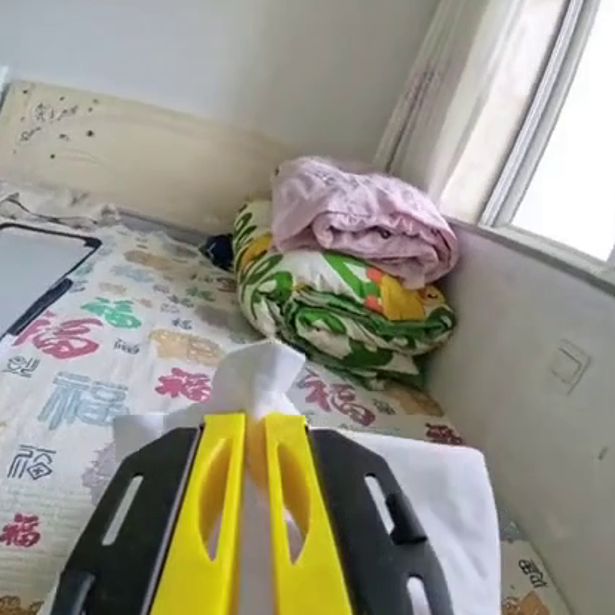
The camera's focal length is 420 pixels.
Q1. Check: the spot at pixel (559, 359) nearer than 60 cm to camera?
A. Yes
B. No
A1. B

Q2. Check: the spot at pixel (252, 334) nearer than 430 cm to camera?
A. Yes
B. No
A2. A

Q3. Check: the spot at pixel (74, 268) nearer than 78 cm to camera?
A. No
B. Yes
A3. A

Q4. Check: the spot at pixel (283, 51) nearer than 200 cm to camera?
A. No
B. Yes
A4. A

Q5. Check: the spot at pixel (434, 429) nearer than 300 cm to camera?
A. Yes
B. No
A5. A

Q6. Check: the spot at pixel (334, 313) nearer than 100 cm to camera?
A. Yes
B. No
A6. B

